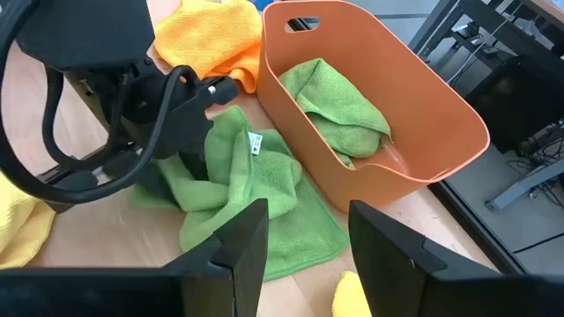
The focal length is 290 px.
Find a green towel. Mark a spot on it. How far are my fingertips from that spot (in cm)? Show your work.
Where the fingertips would meet: at (311, 208), depth ≈ 10.9 cm
Green towel: at (249, 176), depth ≈ 25.7 cm
Ahead = object depth − fingertip depth = 25.7 − 10.9 = 14.8 cm
Right of the fingertips ≈ -4.1 cm
Down from the fingertips ≈ -0.3 cm
Total distance = √(ahead² + right² + down²) = √(14.8² + (-4.1)² + (-0.3)²) = 15.4 cm
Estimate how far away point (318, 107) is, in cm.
37.2
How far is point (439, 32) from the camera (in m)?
2.129
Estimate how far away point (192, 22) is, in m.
0.376
